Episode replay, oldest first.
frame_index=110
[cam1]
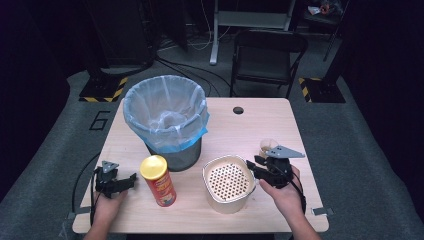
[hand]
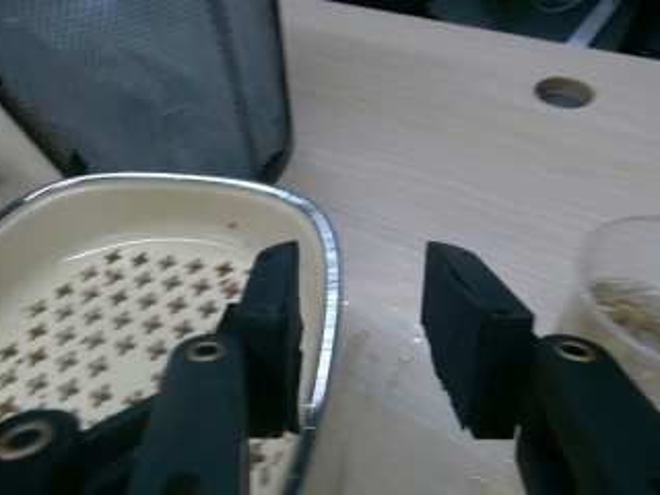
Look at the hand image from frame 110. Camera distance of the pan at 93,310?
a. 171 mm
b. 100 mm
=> a. 171 mm
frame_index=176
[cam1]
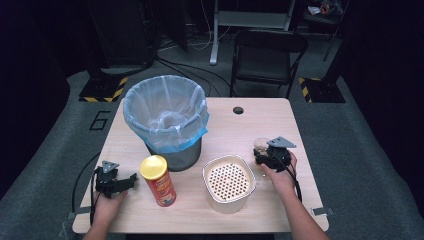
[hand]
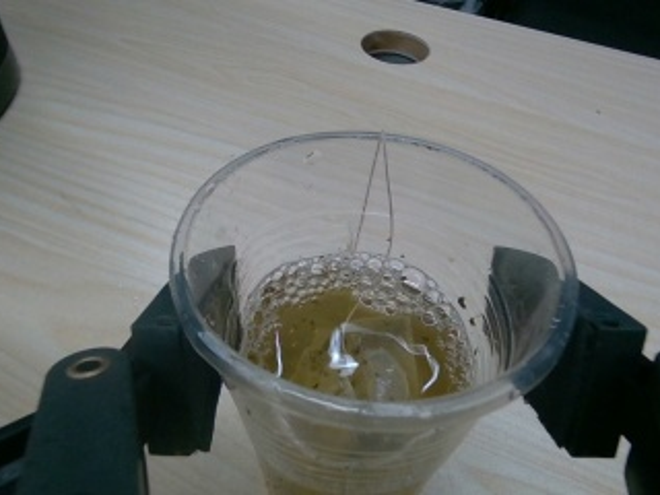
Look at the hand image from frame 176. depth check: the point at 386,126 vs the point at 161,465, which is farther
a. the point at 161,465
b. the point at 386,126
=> b. the point at 386,126
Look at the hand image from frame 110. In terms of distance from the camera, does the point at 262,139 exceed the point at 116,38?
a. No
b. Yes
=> b. Yes
